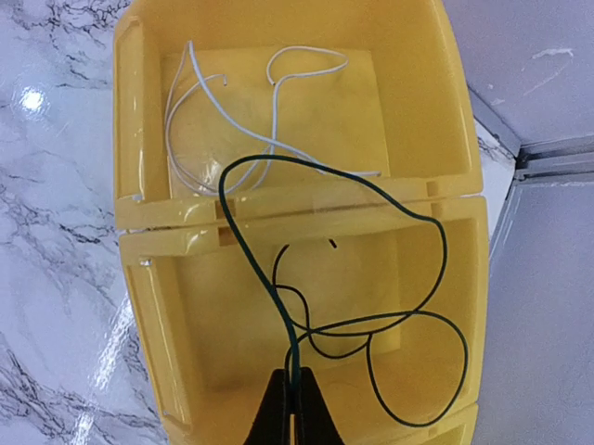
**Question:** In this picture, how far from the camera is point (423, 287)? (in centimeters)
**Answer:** In this image, the depth of point (423, 287) is roughly 18.5 centimeters.

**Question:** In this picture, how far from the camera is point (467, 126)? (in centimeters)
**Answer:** In this image, the depth of point (467, 126) is roughly 13.5 centimeters.

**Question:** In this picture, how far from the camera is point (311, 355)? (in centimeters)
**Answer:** In this image, the depth of point (311, 355) is roughly 19.9 centimeters.

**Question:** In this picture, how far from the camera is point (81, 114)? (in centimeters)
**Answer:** In this image, the depth of point (81, 114) is roughly 16.7 centimeters.

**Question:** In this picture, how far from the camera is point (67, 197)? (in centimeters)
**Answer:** In this image, the depth of point (67, 197) is roughly 16.7 centimeters.

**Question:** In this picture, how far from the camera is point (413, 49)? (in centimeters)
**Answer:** In this image, the depth of point (413, 49) is roughly 15.7 centimeters.

